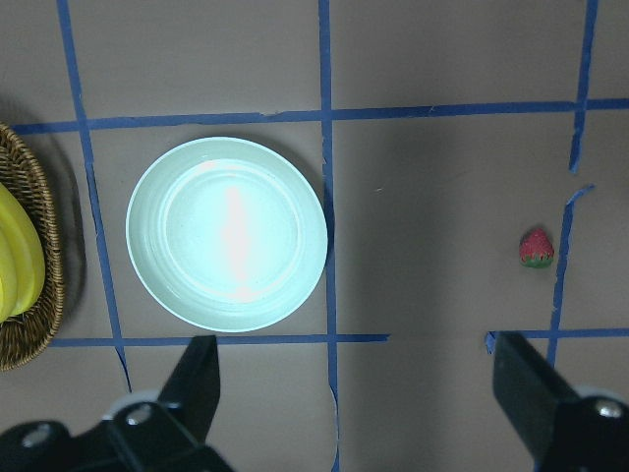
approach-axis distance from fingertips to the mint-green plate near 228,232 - 12 inches
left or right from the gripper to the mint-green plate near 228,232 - left
